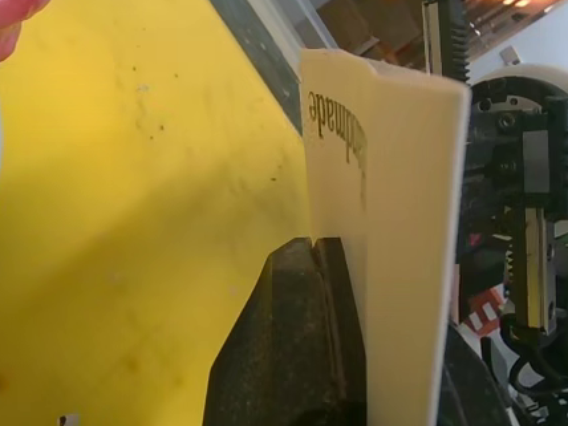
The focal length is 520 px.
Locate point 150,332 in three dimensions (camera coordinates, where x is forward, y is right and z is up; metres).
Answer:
(0.174, -0.044, -0.040)

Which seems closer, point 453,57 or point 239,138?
point 453,57

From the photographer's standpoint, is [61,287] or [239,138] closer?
[61,287]

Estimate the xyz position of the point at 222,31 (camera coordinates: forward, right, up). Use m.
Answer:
(0.406, -0.048, 0.142)

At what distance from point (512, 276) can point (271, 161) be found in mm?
197

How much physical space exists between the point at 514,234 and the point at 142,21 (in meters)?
0.23

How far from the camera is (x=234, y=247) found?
0.25 m

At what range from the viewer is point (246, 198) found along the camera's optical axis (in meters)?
0.29

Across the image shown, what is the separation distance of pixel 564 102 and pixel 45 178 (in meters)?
0.16

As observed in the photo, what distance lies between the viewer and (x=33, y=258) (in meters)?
0.15

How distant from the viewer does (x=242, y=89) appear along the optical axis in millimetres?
372

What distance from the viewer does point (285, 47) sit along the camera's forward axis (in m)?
0.43

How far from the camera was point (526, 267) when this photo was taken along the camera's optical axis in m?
0.17

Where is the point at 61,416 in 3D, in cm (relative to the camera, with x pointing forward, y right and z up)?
(13.1, -5.6, -5.1)

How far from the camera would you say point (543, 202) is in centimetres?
16.0

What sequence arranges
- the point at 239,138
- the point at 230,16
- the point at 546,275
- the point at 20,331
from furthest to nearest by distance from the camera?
the point at 230,16
the point at 239,138
the point at 546,275
the point at 20,331

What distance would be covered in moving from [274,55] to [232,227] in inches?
8.97

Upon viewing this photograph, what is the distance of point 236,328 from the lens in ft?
0.23

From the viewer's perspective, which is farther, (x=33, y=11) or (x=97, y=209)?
(x=97, y=209)

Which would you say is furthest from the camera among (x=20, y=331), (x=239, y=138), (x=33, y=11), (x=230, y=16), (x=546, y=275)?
(x=230, y=16)

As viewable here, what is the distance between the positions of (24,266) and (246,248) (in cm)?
12.3

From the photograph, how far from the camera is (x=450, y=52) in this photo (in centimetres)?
15.4
